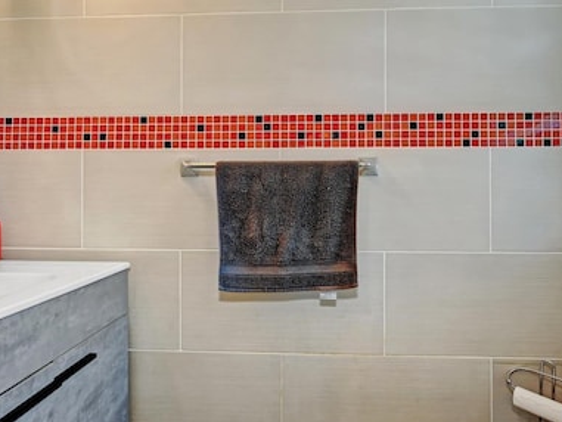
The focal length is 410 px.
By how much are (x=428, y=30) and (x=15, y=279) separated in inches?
52.3

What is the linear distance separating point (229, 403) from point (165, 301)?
0.36 metres

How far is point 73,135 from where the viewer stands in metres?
1.31

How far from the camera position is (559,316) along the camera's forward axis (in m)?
1.17

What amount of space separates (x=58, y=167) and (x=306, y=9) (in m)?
0.90

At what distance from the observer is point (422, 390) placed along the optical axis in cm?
120

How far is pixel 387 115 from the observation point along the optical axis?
1.20 metres

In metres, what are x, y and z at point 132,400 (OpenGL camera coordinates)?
(-0.45, -0.58, -1.29)

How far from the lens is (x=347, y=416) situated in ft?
4.00

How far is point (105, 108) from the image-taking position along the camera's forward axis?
4.25ft

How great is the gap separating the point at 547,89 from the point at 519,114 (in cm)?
11

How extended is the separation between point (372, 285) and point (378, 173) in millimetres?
332

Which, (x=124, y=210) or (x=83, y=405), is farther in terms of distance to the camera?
(x=124, y=210)

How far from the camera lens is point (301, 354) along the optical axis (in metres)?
1.23

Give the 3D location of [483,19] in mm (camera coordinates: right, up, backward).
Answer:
(588, 556, -1171)

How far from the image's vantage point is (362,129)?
121cm

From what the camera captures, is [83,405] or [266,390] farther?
[266,390]

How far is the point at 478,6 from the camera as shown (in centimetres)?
117

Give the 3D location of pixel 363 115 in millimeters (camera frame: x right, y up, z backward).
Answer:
(246, 282, -1211)

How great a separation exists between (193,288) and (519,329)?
38.2 inches
